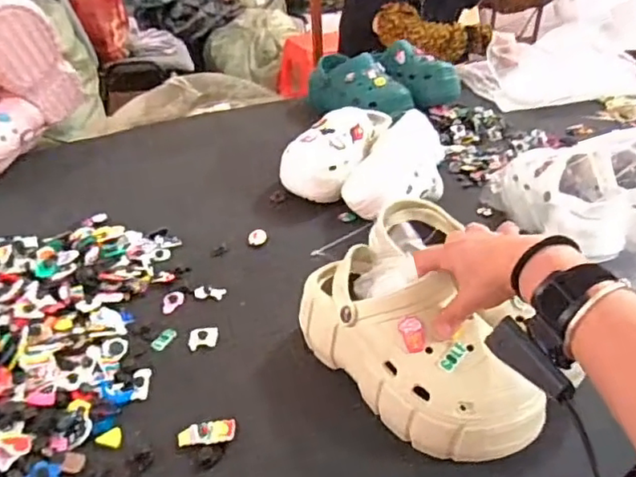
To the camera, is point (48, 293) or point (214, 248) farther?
point (214, 248)

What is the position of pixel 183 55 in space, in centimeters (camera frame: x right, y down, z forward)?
(-56.8, -78.2, 266.3)

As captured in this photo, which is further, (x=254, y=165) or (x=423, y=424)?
(x=254, y=165)

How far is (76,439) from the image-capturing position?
0.530 m

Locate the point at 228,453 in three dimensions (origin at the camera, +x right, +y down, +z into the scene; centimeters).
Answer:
(-7.7, 18.7, 52.1)

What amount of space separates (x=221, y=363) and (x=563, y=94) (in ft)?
3.746

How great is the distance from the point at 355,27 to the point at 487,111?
57.0cm

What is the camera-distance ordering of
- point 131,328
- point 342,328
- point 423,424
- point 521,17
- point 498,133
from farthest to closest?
point 521,17 > point 498,133 > point 131,328 > point 342,328 > point 423,424

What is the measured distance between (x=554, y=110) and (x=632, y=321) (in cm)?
102.9

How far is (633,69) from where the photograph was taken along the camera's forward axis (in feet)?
4.364

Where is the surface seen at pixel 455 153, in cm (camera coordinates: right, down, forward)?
(25.5, -15.6, 109.7)

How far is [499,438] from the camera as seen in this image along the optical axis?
0.497 metres

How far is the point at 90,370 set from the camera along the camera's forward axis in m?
0.596

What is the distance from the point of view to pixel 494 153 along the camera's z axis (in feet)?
3.572

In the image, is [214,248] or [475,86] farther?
[475,86]

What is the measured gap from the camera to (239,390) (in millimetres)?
586

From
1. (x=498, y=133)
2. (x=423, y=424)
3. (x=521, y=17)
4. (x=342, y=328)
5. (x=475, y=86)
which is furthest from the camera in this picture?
(x=521, y=17)

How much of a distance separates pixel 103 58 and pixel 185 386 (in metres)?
2.144

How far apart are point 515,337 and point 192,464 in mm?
288

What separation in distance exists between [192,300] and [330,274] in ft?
0.599

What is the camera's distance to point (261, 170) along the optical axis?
1266 mm

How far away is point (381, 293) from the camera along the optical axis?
570 millimetres

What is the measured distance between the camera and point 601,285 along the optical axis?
1.296 feet
